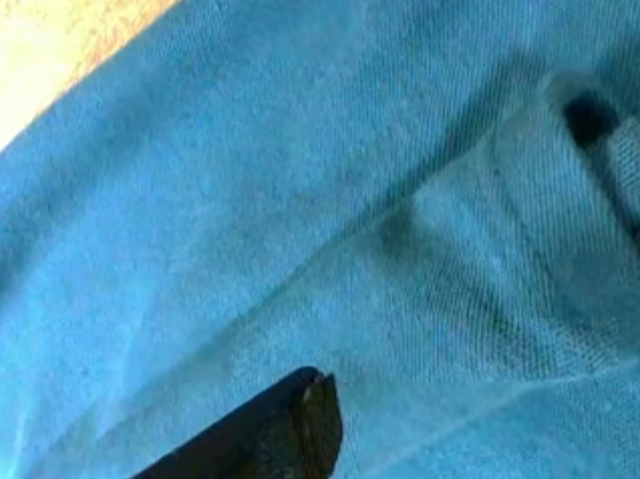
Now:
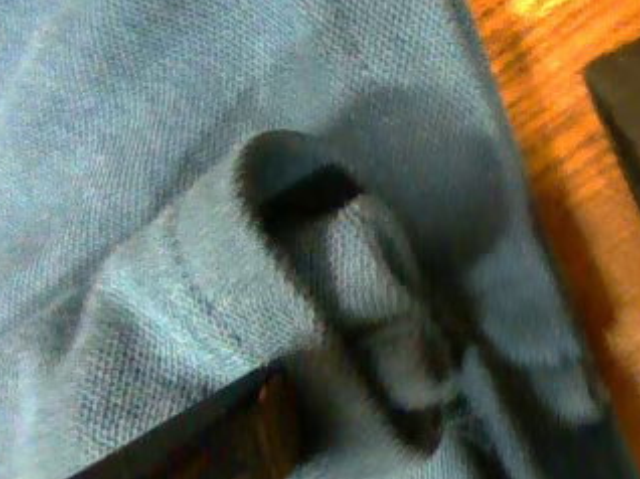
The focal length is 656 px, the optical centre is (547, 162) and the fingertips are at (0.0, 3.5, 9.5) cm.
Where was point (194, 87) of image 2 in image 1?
[476, 42]
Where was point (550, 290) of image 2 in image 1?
out of view
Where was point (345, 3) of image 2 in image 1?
out of view
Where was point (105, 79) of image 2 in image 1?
[413, 40]
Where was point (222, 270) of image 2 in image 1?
[532, 179]
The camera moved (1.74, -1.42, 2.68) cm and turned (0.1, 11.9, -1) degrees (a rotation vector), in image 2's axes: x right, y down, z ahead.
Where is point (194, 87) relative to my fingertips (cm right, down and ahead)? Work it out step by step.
Same point in image 1: (476, 42)
Lens distortion: small
With the camera's turn undone = (476, 42) rotated by (-0.1, -11.9, 1) degrees = (335, 35)
Disparity in x = 335 - 194 = 141 px
Pixels from centre = 335 - 547 = -212 px
Depth = (focal length · move right - pixels from centre · move ahead) / disparity = (656 · 1.74 - (-212) · 2.68) / 141 = (1141.44 - (-568.16)) / 141 = 1709.6 / 141 = 12.1 cm
Right of the camera = (x - centre x) · depth / focal length = (194 - 547) · 12.1 / 656 = -6.5 cm
Down from the camera = (y - centre y) · depth / focal length = (87 - 162) · 12.1 / 656 = -1.4 cm
From the fingertips = (right, down, depth) - fingertips = (-6.5, -1.4, 12.1) - (0.0, 3.5, 9.5) = (-6.5, -4.9, 2.6) cm
Would closing now pinch that exact spot? no
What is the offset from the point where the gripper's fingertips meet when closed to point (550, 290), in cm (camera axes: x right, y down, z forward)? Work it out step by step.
Same point in image 1: out of view, so can't triangulate
Depth ≈ 10.5 cm
Right of the camera = (x - centre x) · depth / focal length = (550 - 547) · 10.5 / 656 = 0.0 cm
Down from the camera = (y - centre y) · depth / focal length = (290 - 162) · 10.5 / 656 = 2.0 cm
From the fingertips = (right, down, depth) - fingertips = (0.0, 2.0, 10.5) - (0.0, 3.5, 9.5) = (0.0, -1.5, 1.0) cm
Would closing now pinch that exact spot? no
